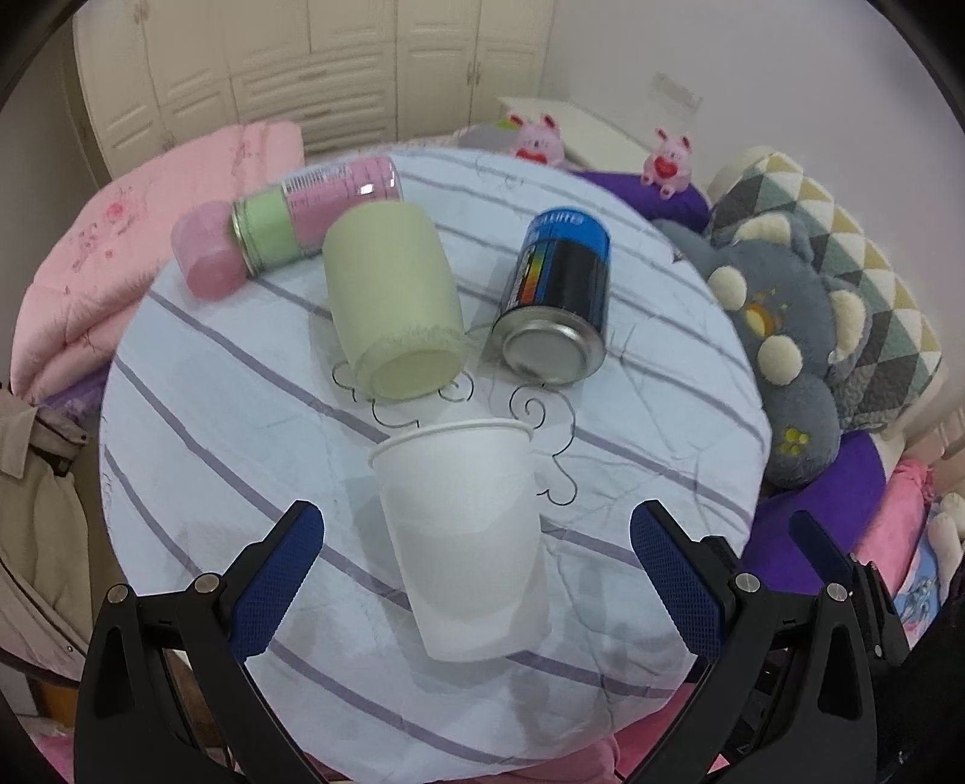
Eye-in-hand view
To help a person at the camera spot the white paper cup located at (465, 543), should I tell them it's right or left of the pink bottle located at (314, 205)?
right
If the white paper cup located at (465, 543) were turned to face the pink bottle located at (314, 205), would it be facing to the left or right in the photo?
left
